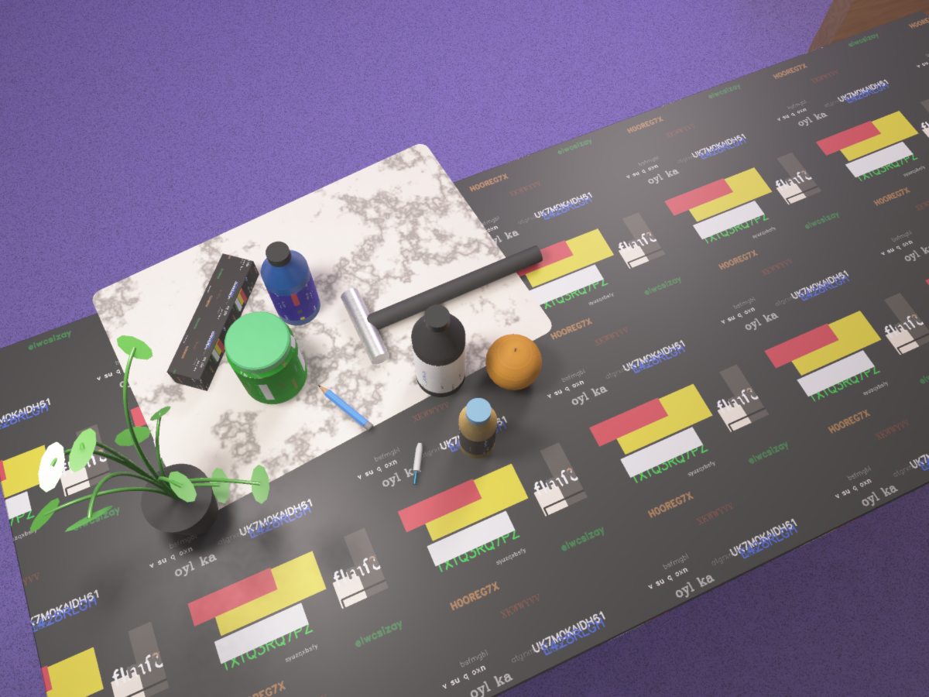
Measure the straight-line distance from pixel (485, 345) to the bottle near (477, 428). Measure in m. A rough figure will do. 0.18
For this photo, is the jar near (265, 357) or pixel (540, 252) closer to the camera? jar near (265, 357)
Which one is closer up, the bottle near (477, 428) or pixel (485, 345)? bottle near (477, 428)
